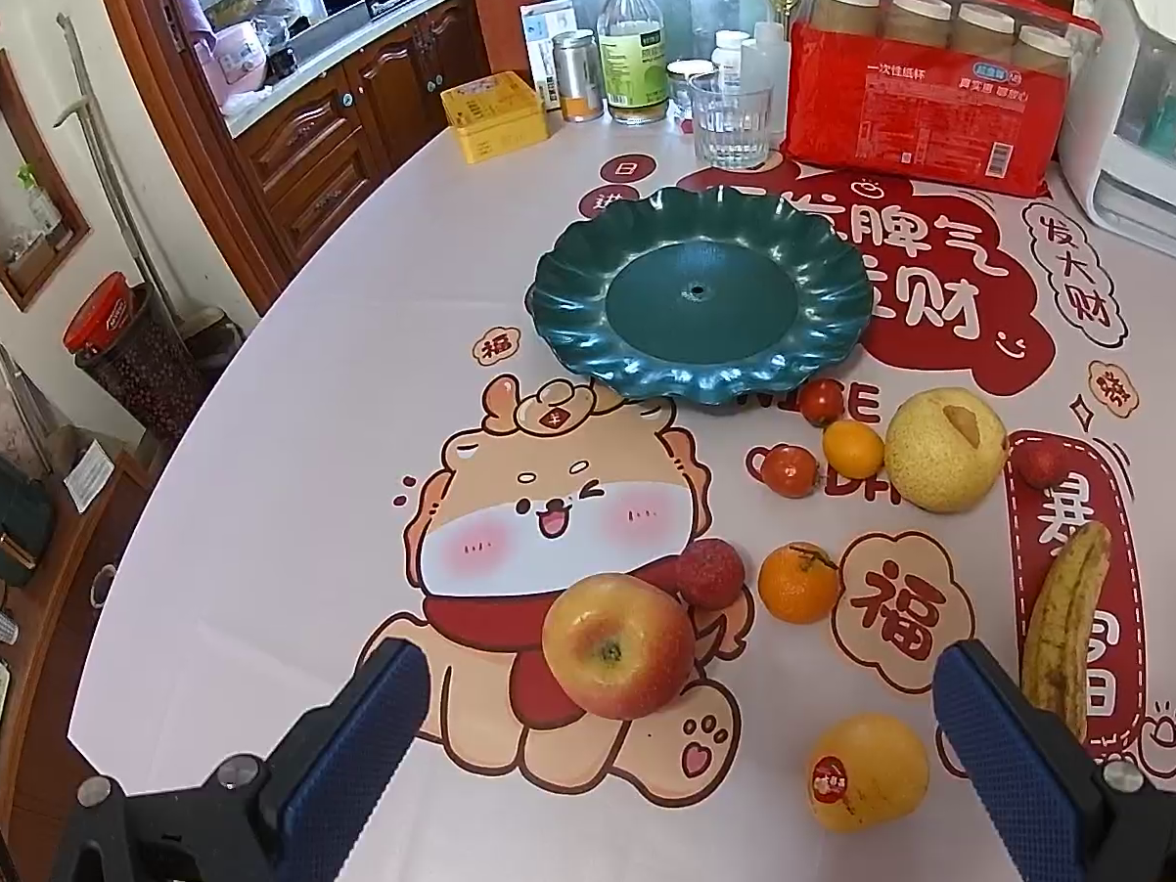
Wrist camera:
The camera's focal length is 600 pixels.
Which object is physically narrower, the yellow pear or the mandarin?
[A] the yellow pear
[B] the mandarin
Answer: B
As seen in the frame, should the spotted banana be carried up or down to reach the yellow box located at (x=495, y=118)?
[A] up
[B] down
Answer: A
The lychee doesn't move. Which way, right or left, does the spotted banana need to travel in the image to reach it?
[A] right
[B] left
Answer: B
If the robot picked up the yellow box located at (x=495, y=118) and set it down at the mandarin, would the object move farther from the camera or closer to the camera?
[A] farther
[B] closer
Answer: B
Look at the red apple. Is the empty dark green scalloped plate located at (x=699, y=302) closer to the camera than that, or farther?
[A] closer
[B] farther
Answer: B
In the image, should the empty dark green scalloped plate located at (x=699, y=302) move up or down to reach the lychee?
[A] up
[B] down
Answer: B
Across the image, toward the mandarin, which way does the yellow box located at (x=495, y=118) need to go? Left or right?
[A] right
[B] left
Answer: A
